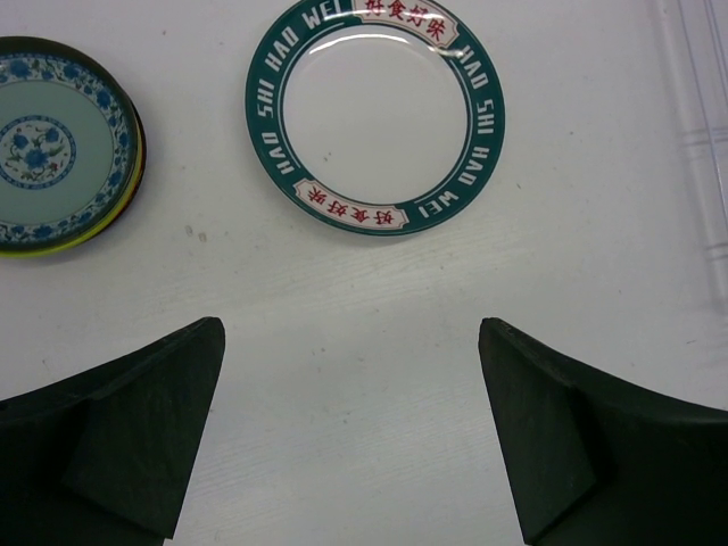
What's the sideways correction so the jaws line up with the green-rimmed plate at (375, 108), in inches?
right by 0.5 in
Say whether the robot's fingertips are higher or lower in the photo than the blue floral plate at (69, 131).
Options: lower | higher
lower
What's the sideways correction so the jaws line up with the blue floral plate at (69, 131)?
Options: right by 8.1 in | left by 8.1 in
left by 8.1 in
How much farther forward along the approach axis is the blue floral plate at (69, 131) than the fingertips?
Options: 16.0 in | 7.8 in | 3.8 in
7.8 in
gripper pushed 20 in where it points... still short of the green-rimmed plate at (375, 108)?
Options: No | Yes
No
